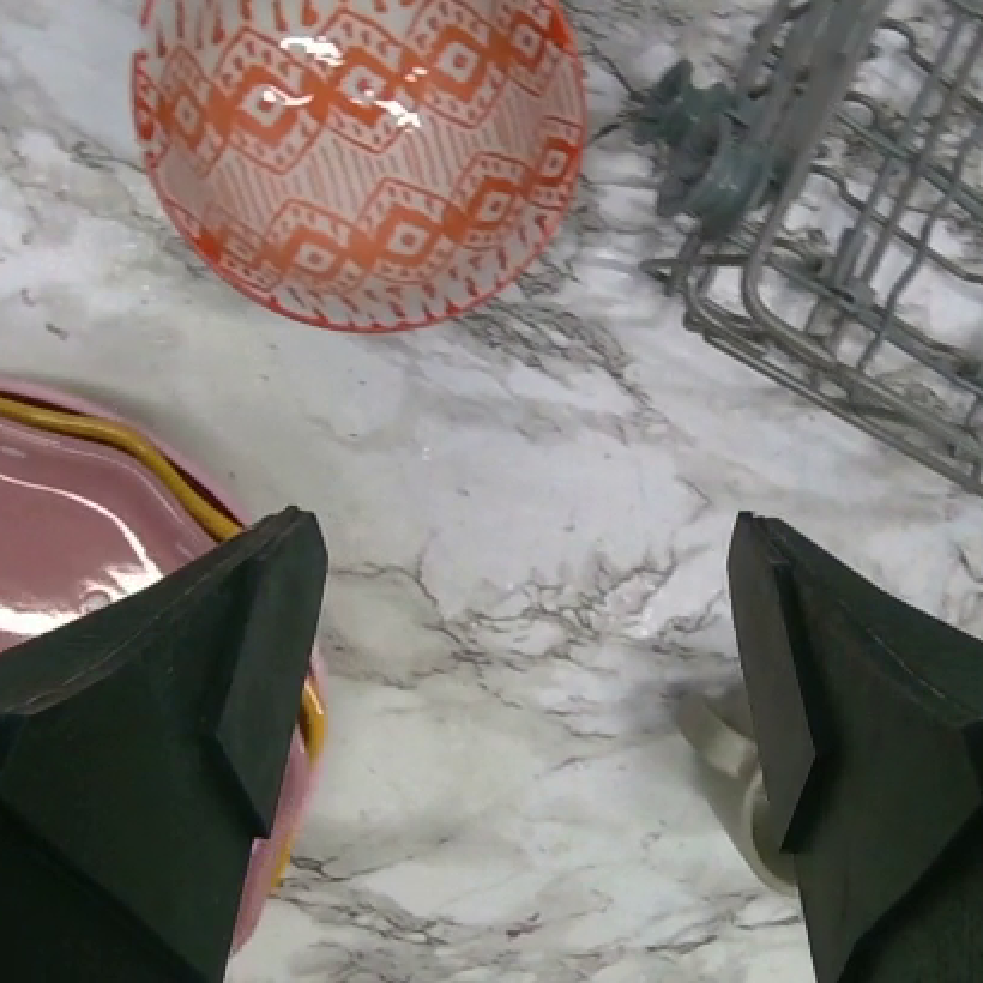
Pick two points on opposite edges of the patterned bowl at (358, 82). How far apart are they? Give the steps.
Physical size: about 11.6 cm
Opposite edges: (135, 99), (583, 99)
Size in pixels = 583 - 135 = 448 px
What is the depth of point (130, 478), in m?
0.243
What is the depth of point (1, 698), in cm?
7.7
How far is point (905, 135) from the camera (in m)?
0.344
